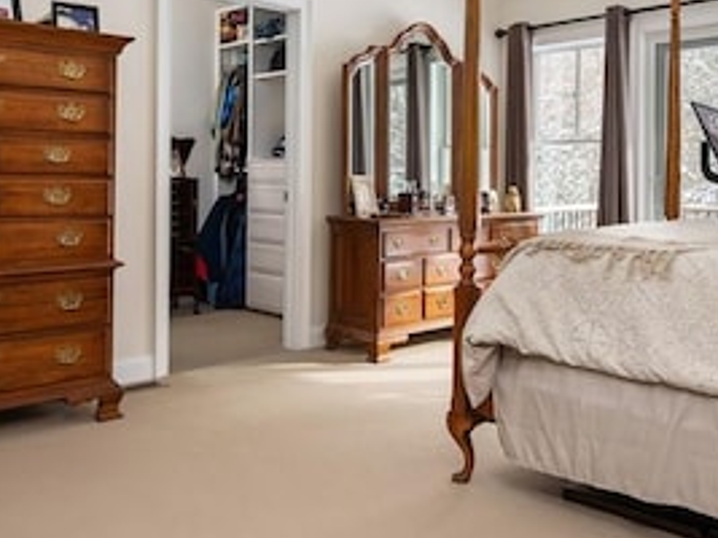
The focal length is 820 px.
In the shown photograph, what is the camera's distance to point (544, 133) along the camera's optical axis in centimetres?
576

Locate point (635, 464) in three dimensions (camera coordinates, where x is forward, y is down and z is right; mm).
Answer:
(2368, 552, 798)

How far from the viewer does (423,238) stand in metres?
4.84

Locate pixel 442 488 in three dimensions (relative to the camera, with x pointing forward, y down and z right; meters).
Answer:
(2.78, 0.71, 0.28)

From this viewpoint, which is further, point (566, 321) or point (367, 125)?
point (367, 125)

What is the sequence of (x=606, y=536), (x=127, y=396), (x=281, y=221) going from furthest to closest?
1. (x=281, y=221)
2. (x=127, y=396)
3. (x=606, y=536)

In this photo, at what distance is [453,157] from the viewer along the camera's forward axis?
213 inches

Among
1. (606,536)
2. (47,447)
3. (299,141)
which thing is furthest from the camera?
(299,141)

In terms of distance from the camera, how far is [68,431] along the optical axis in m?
3.44

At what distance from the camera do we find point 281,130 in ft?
18.0

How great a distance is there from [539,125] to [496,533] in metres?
3.90

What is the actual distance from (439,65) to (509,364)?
309cm

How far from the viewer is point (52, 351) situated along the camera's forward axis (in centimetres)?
341

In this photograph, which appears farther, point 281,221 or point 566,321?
point 281,221

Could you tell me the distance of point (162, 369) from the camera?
4231 mm

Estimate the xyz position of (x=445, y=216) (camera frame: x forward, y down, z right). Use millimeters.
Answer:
(4977, -329, 533)

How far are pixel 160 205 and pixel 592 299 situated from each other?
2470mm

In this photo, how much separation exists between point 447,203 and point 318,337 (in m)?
1.19

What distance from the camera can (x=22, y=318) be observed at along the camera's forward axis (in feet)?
10.9

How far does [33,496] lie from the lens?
2.78m

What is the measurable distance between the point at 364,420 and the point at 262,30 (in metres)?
2.92

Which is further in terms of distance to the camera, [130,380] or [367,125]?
[367,125]

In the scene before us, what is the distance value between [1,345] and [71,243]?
455 mm
